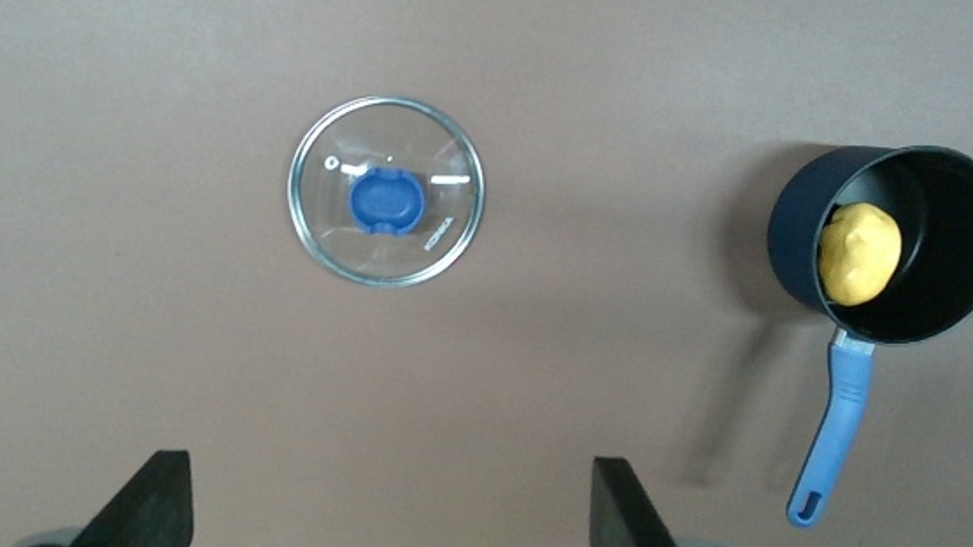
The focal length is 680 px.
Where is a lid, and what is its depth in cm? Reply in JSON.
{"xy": [344, 234], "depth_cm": 61.3}
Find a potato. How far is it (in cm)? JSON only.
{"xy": [859, 251], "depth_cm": 59.4}
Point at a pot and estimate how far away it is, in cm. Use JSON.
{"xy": [942, 293], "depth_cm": 59.6}
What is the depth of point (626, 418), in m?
0.664
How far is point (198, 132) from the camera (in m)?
0.591
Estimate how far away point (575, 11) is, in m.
0.588
